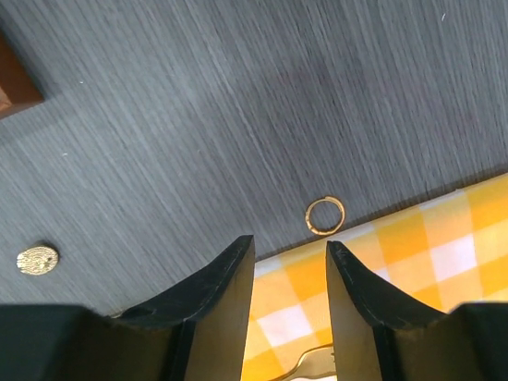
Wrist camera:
I need to center on the brown jewelry box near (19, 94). Shift left or right?

Left

Side offset from my fingertips to the orange check cloth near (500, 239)? Use millimeters. A rough figure will do.

Right 120 millimetres

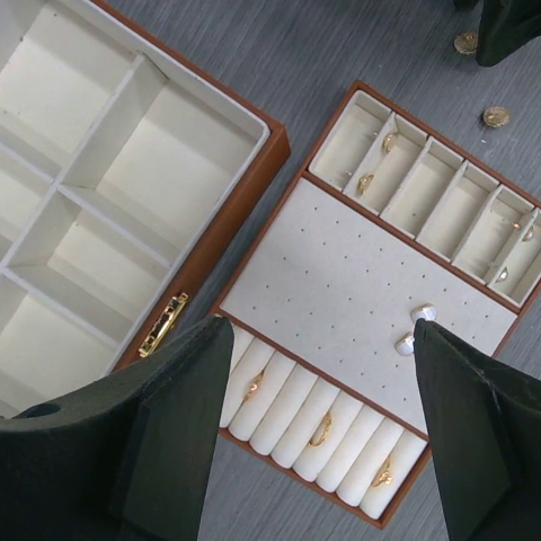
I need to center on the brown wooden compartment box near (358, 250). Shift left or right?

Right

